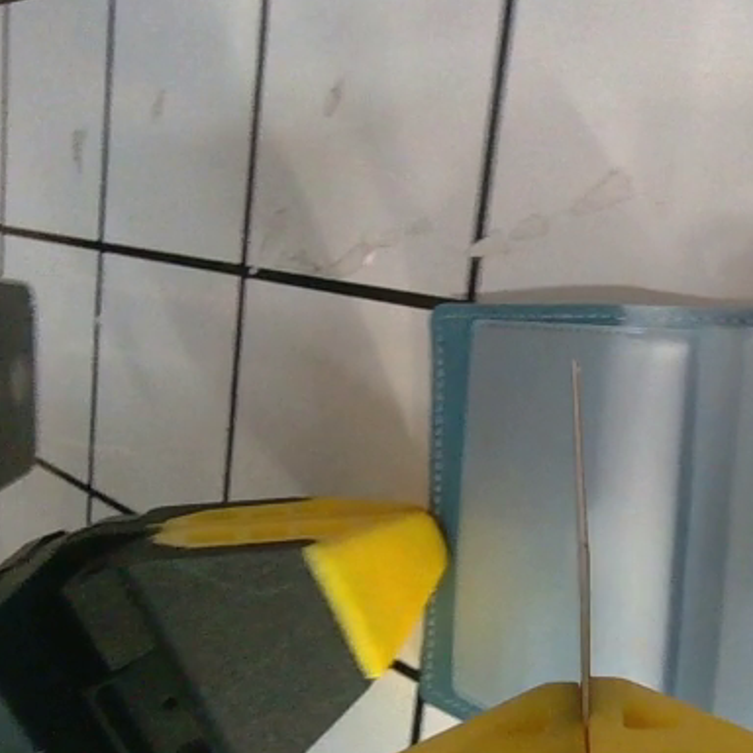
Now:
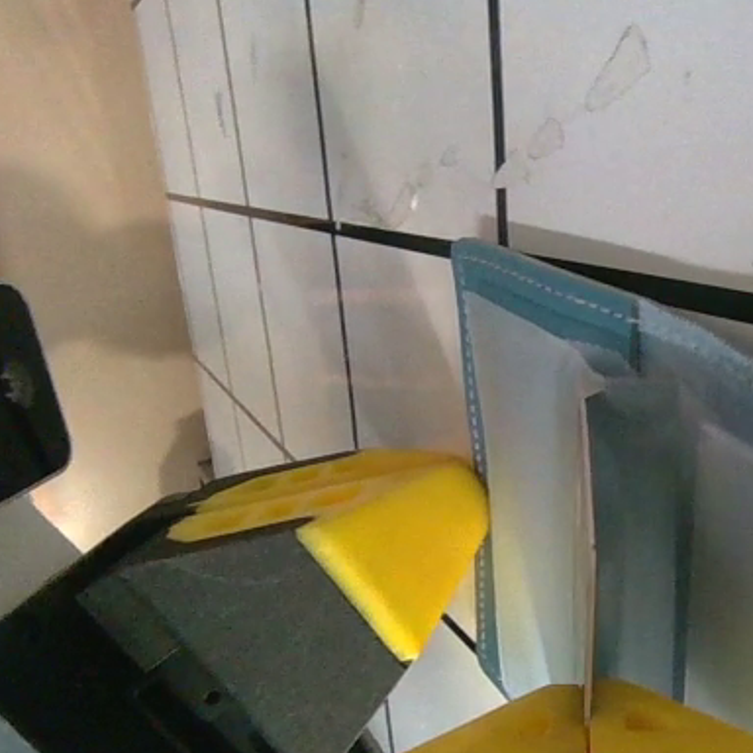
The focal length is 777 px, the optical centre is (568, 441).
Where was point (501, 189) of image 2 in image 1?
[476, 257]
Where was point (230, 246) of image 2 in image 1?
[54, 278]
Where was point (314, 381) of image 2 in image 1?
[172, 416]
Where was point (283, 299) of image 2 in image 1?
[139, 335]
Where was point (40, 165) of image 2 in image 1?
out of view
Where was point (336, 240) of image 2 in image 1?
[247, 283]
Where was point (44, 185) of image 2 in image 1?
out of view
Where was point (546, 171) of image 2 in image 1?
[526, 249]
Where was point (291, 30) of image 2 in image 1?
[227, 99]
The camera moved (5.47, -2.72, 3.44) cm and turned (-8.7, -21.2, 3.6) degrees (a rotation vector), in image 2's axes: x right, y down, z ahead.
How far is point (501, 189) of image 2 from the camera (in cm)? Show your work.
In image 1: (476, 257)
Lens distortion: small
With the camera's turn undone = (476, 257) rotated by (8.7, 21.2, -3.6) degrees = (755, 117)
Shift in x = 755 - 501 = 254 px
Pixels from centre = 755 - 568 = 187 px
Depth = (focal length × move right - pixels from centre × move ahead) / shift = (777 × 5.47 - 187 × 3.44) / 254 = (4250.19 - 643.28) / 254 = 3606.91 / 254 = 14.2 cm
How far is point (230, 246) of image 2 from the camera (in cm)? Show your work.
In image 1: (54, 278)
Lens distortion: small
With the camera's turn undone = (54, 278) rotated by (8.7, 21.2, -3.6) degrees = (377, 205)
Shift in x = 377 - 230 = 147 px
Pixels from centre = 377 - 568 = -191 px
Depth = (focal length × move right - pixels from centre × move ahead) / shift = (777 × 5.47 - (-191) × 3.44) / 147 = (4250.19 - (-657.04)) / 147 = 4907.23 / 147 = 33.4 cm
